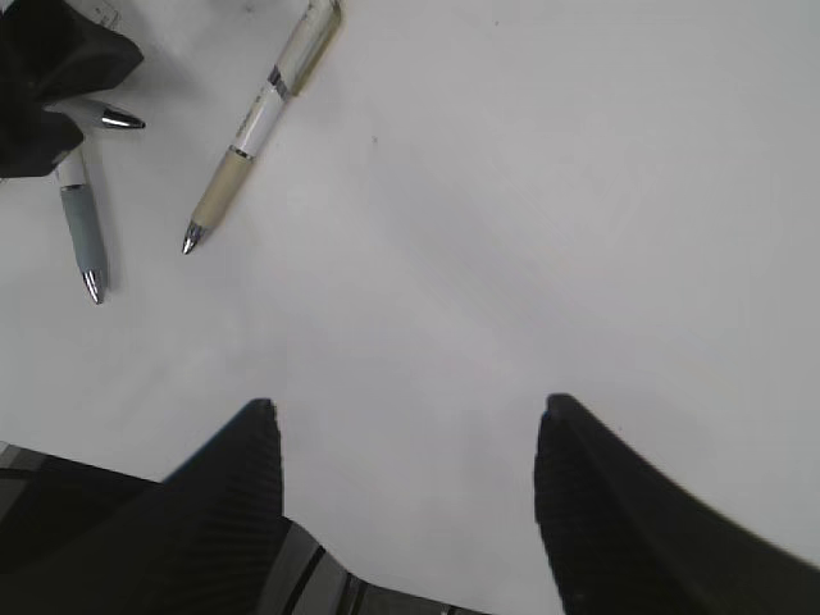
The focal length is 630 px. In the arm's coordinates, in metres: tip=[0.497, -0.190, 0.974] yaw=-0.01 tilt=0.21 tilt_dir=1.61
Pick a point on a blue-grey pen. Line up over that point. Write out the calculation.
Blue-grey pen: at (78, 217)
Going straight down, the gripper lands at: (403, 255)
Gap right in the image ≈ -0.149 m
Gap up in the image ≈ 0.020 m
Image right, in the arm's axes = (cos(yaw), sin(yaw)) = (cos(-0.01), sin(-0.01)) = (1.000, -0.010)
Image up, in the arm's axes = (-sin(yaw), cos(yaw)) = (0.010, 1.000)
Move = gap right × image right + gap up × image up = -0.149 × (1.000, -0.010) + 0.020 × (0.010, 1.000) = (-0.149, 0.021) m
New position = tip + move = (0.497, -0.190) + (-0.149, 0.021) = (0.348, -0.169) m
Length of the move = √((-0.149)² + 0.021²) = 0.150 m
Lined up before the move (within 0.02 m)? 0.150 ≥ 0.02, so no
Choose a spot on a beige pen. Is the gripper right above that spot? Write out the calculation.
Beige pen: at (255, 128)
Going straight down, the gripper lands at: (403, 255)
Gap right in the image ≈ -0.067 m
Gap up in the image ≈ 0.059 m
Image right, in the arm's axes = (cos(yaw), sin(yaw)) = (cos(-0.01), sin(-0.01)) = (1.000, -0.010)
Image up, in the arm's axes = (-sin(yaw), cos(yaw)) = (0.010, 1.000)
Move = gap right × image right + gap up × image up = -0.067 × (1.000, -0.010) + 0.059 × (0.010, 1.000) = (-0.066, 0.060) m
New position = tip + move = (0.497, -0.190) + (-0.066, 0.060) = (0.431, -0.130) m
Length of the move = √((-0.066)² + 0.060²) = 0.089 m
Lined up (within 0.02 m)? 0.089 ≥ 0.02, so no
